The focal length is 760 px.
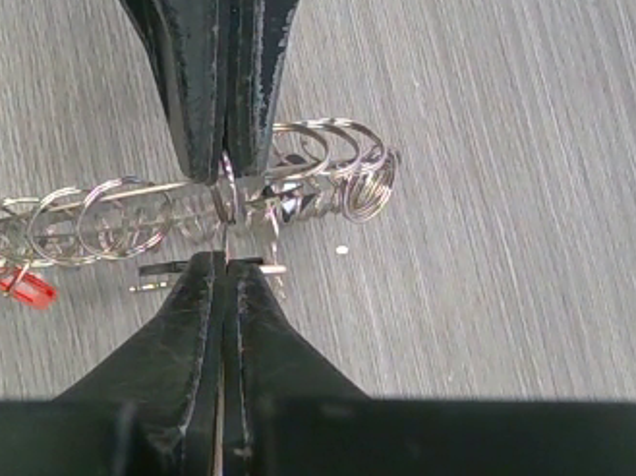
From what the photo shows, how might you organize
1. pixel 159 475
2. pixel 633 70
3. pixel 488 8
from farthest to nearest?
pixel 633 70 > pixel 488 8 > pixel 159 475

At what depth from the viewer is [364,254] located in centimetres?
36.3

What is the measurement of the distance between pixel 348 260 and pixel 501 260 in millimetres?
86

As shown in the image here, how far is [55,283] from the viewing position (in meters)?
0.302

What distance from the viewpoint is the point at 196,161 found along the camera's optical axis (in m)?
0.147

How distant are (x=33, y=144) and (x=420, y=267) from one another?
0.621 feet

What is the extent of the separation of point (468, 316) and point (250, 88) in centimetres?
27.0

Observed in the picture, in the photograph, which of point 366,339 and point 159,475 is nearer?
point 159,475

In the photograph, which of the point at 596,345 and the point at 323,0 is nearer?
the point at 323,0

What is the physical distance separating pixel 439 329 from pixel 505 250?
57 mm

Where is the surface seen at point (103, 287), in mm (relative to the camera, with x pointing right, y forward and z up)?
(-90, 311, -21)

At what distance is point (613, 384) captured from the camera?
417 mm

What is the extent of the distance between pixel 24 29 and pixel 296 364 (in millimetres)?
268

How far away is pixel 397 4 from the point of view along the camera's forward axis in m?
0.387

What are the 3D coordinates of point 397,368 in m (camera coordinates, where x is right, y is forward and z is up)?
(0.036, 0.364, -0.060)

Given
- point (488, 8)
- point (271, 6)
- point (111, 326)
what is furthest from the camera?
point (488, 8)

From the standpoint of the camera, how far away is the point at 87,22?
318 mm

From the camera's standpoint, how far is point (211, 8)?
0.120m

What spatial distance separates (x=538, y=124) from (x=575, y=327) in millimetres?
108

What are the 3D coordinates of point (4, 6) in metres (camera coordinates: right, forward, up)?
(-0.133, 0.304, 0.098)

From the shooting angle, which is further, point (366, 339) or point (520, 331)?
point (520, 331)

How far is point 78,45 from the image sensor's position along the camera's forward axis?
316mm

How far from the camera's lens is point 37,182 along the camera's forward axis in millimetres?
303
